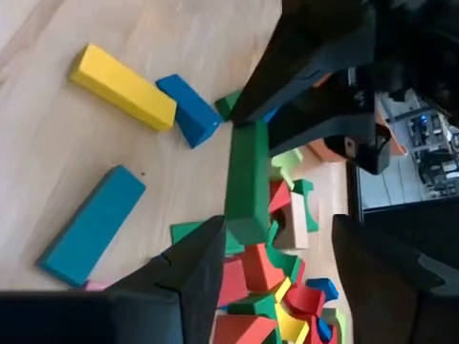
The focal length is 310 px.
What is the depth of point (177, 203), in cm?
24.9
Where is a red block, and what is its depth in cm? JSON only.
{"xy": [234, 290], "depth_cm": 22.7}
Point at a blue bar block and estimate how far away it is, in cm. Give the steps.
Location: (70, 257)
Opposite edges: (57, 277), (133, 176)
Span in pixels = √((133 - 57)² + (277 - 176)²) = 126 px
Actual span ≈ 7.3 cm
Distance from the camera = focal length · actual span / span in pixels = 310 · 7.3 / 126 = 18.0 cm
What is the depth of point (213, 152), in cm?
30.0
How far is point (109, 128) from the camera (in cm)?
21.6
